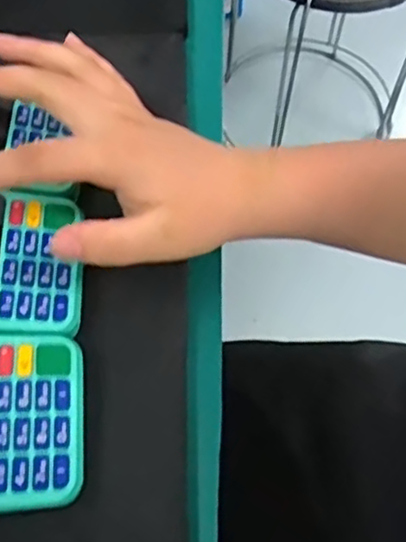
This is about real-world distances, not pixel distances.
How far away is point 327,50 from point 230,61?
0.24 m

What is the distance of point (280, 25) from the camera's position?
1334 mm

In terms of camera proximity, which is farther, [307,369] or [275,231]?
[307,369]

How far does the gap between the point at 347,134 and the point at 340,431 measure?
1135 millimetres

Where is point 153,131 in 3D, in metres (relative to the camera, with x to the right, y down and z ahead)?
(-0.025, -0.069, 0.313)

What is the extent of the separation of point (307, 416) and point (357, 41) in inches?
45.39

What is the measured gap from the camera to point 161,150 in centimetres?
30.9

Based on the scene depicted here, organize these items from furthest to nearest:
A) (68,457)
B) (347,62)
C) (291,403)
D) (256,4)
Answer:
(347,62)
(256,4)
(291,403)
(68,457)

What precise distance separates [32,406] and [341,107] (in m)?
1.35

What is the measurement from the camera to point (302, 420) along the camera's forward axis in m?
0.49

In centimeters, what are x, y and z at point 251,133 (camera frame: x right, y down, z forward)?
(10.5, -29.5, 135.5)

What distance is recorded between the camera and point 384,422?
481 millimetres

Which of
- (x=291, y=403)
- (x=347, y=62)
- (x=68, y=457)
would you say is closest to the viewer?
(x=68, y=457)

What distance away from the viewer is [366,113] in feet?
4.95

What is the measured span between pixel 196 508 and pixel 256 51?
1.23 m

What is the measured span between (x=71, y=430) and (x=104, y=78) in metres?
0.17

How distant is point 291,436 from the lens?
1.615ft

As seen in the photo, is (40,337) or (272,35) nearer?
(40,337)

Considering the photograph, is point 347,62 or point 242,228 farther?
point 347,62

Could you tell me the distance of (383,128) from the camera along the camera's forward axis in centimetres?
134.1

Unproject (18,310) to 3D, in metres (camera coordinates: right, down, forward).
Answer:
(-0.086, 0.018, 0.305)

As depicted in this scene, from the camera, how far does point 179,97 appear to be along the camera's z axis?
39.5 centimetres

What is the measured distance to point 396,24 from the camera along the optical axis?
1350mm
